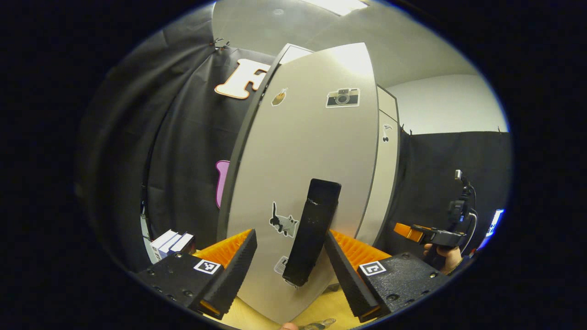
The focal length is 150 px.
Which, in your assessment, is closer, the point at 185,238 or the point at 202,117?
the point at 185,238

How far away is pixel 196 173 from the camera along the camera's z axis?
515mm

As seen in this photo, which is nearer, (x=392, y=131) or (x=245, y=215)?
(x=245, y=215)

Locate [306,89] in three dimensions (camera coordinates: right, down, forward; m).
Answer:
(0.023, -0.150, 0.215)

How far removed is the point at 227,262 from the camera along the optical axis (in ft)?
0.237

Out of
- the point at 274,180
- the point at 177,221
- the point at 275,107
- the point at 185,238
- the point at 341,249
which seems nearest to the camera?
the point at 341,249

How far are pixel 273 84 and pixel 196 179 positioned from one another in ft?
1.665

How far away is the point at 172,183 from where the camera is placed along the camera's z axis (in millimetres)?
471

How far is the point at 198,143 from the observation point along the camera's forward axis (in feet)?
1.685

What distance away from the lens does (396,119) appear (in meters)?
0.433

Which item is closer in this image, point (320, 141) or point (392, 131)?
point (320, 141)

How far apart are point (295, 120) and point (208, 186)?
1.683ft

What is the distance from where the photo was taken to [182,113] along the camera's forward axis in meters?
0.473

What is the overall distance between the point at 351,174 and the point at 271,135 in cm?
15.0

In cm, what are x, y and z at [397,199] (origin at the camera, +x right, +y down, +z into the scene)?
(76.8, 26.6, 85.0)

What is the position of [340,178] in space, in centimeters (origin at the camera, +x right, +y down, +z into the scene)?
(4.9, 1.3, 14.5)

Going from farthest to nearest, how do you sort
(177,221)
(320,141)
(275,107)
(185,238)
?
(177,221) → (185,238) → (275,107) → (320,141)

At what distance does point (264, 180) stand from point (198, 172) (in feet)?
1.518

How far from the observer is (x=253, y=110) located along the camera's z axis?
0.281 meters

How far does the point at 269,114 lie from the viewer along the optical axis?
10.01 inches

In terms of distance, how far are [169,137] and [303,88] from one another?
59.9cm

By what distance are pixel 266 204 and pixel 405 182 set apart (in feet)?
3.585

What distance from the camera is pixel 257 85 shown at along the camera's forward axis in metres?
0.563
